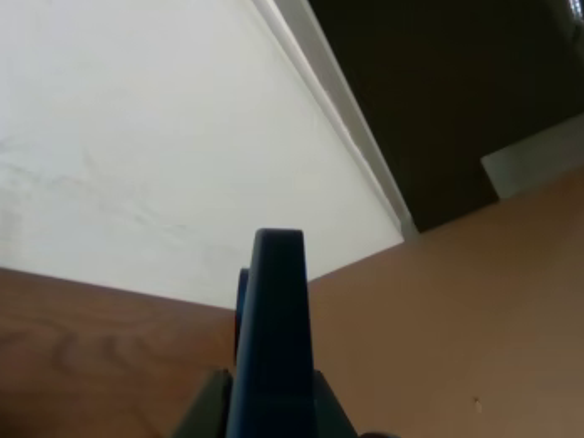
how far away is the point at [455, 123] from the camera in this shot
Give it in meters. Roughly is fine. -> 0.96 m
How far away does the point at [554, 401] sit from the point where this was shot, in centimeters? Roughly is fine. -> 88 cm
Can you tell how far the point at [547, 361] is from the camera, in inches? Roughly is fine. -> 35 in
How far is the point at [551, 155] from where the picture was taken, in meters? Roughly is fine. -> 1.00 m
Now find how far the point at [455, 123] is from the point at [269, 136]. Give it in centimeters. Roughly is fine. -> 58 cm
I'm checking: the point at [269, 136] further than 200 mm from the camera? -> Yes
